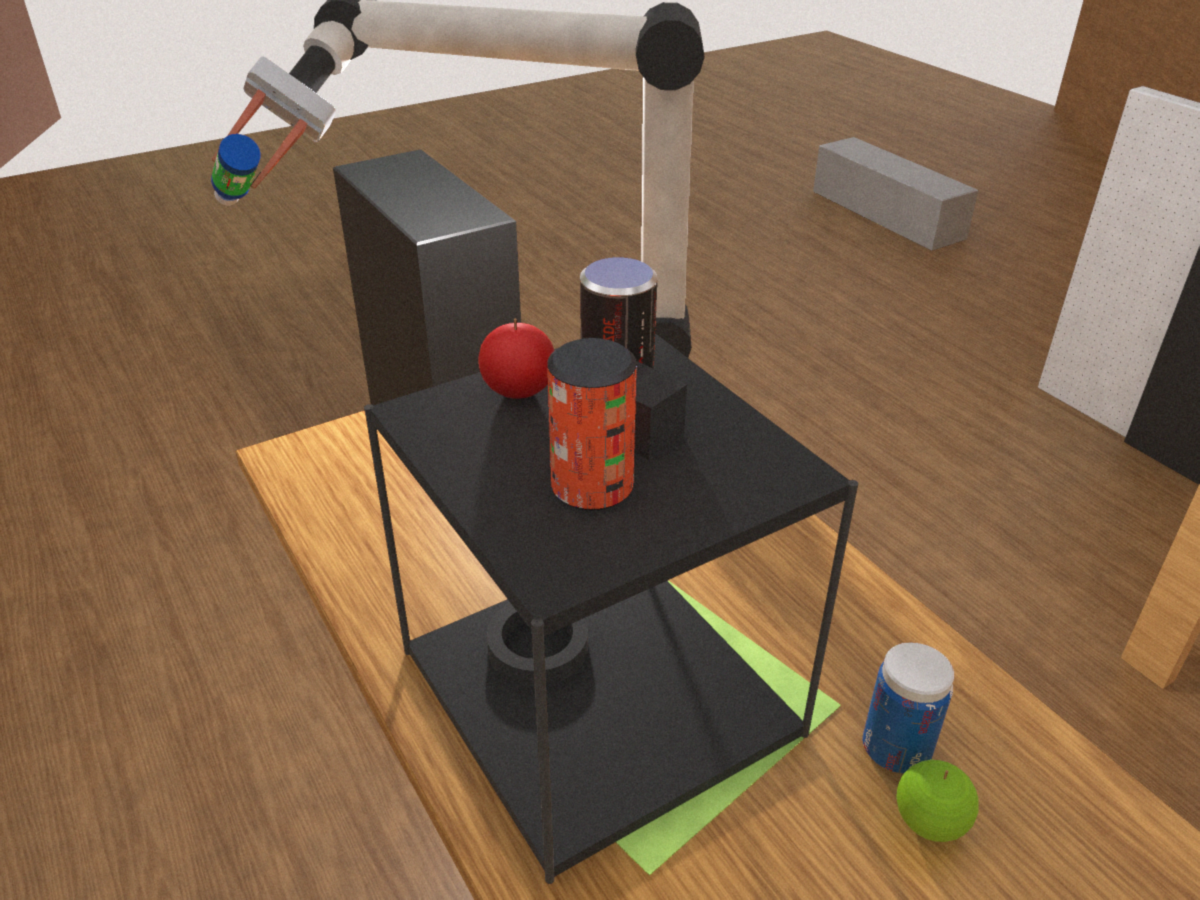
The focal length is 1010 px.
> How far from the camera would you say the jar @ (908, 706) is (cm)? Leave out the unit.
92
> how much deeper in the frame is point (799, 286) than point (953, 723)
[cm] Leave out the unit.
269
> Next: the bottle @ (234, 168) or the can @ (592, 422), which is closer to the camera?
can
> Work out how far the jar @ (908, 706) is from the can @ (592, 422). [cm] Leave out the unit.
42
